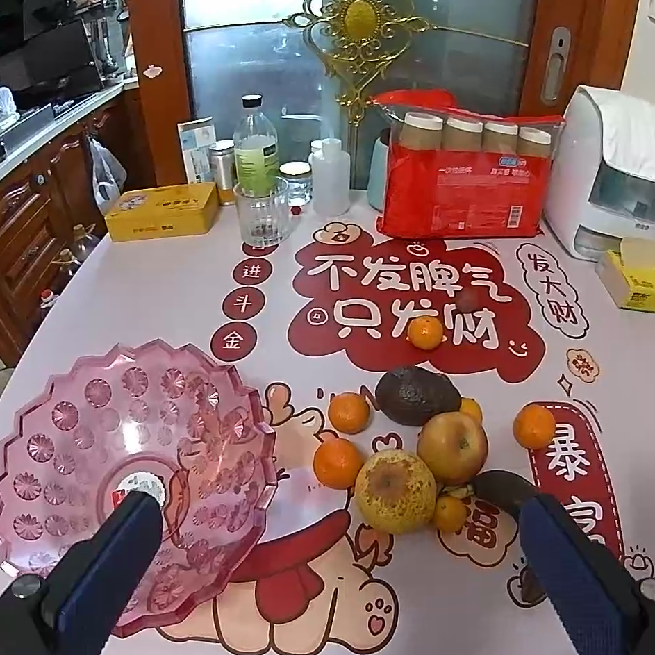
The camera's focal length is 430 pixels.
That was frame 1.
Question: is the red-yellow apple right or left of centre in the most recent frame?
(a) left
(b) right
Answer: b

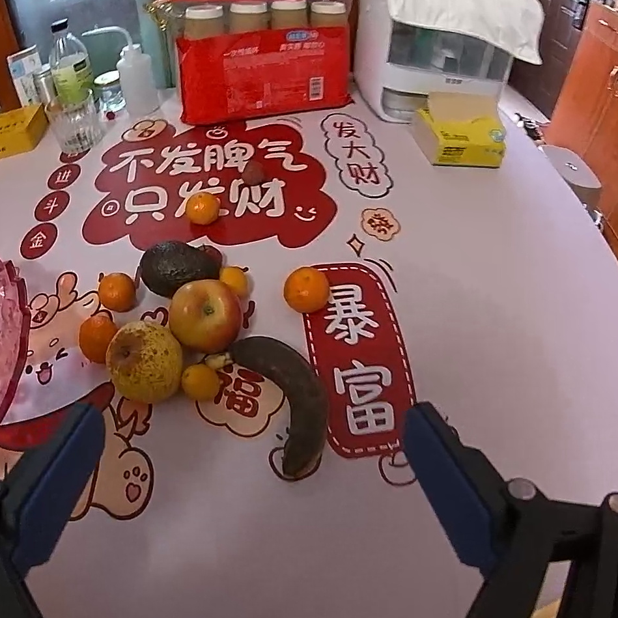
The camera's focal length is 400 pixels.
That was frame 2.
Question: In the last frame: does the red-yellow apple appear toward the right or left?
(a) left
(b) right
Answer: a

